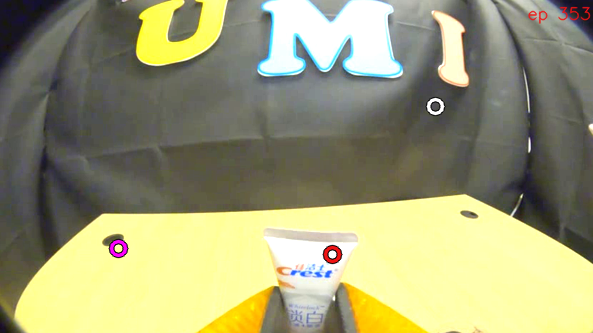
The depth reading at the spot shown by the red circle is 4.4 in.
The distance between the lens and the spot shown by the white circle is 22.9 in.
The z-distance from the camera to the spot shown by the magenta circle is 13.1 in.
